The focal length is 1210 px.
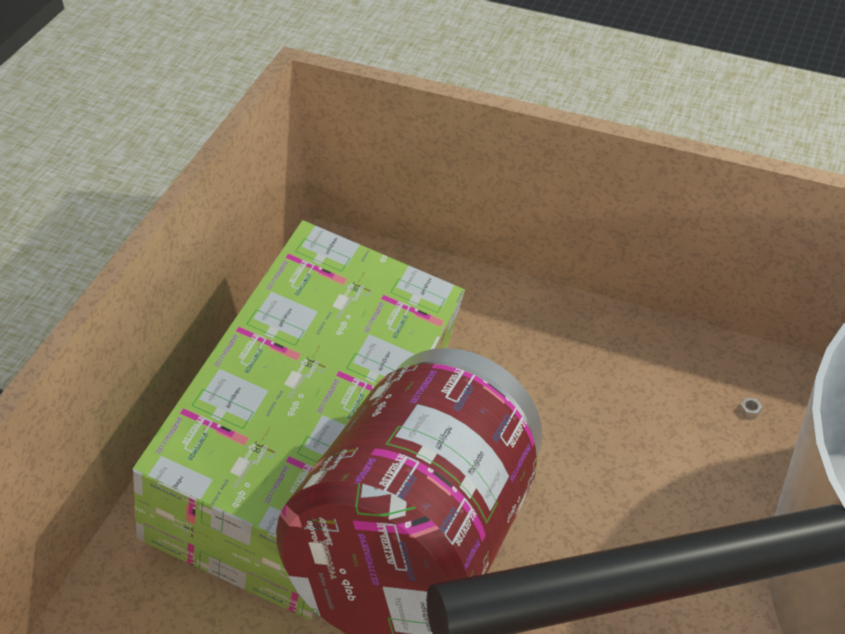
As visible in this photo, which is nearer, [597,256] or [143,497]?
[143,497]

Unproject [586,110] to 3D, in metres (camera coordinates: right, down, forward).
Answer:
(0.111, -0.140, 0.817)

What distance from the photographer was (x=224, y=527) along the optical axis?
20.71 inches

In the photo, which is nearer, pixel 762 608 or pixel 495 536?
pixel 495 536

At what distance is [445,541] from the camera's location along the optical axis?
0.435 metres

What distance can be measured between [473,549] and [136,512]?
0.181m

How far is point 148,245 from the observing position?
0.567 m

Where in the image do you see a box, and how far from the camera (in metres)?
(281, 402), 0.555 metres

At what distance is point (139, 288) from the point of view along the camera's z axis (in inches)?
22.46

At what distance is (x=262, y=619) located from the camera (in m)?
0.562

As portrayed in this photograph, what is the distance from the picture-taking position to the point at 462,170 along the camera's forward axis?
66.9 centimetres

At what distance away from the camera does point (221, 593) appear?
1.875 ft

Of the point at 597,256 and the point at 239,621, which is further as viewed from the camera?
the point at 597,256

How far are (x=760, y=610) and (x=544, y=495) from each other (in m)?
0.116

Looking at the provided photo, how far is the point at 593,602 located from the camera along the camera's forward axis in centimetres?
42.0

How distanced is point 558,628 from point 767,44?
5.260 feet

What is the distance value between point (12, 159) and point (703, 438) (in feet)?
1.571

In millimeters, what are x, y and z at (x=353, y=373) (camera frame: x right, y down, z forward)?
(-33, 27, 571)
